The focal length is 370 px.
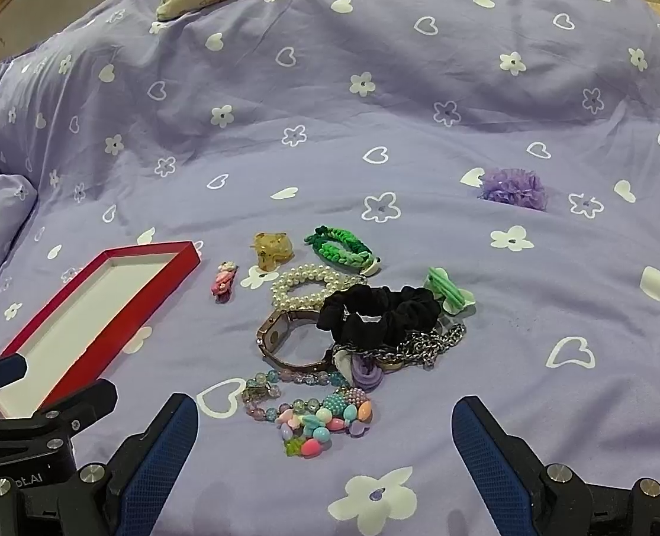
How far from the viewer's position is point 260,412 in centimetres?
22.4

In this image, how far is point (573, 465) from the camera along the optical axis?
5.46 inches

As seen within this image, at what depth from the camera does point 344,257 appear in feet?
1.08

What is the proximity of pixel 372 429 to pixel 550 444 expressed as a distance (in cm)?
10.3

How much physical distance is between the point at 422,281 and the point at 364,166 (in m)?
0.25

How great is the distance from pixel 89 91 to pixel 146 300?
0.55m

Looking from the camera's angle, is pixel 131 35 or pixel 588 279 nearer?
pixel 588 279

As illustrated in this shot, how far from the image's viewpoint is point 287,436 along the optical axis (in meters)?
0.20

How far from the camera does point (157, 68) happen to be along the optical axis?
0.55m

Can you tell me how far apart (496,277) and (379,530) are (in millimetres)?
216

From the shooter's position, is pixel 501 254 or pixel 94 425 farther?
pixel 501 254

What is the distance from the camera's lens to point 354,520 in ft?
0.47

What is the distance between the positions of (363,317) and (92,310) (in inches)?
14.35

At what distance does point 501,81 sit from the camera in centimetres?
45.8

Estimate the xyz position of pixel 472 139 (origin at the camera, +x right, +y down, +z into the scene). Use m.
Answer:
(0.209, -0.194, 0.488)

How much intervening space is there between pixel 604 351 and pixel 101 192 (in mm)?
811

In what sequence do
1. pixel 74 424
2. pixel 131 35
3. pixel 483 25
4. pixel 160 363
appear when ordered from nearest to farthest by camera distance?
1. pixel 74 424
2. pixel 160 363
3. pixel 483 25
4. pixel 131 35

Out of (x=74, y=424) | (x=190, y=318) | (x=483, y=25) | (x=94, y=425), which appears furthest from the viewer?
(x=483, y=25)

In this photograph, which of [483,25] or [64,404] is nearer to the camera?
[64,404]

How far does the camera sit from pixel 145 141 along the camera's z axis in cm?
60.9

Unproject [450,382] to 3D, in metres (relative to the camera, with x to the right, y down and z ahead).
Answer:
(0.077, 0.072, 0.216)

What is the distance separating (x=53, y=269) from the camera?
0.52 metres

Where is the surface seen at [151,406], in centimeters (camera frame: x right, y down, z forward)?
(-13.8, 10.5, 24.3)
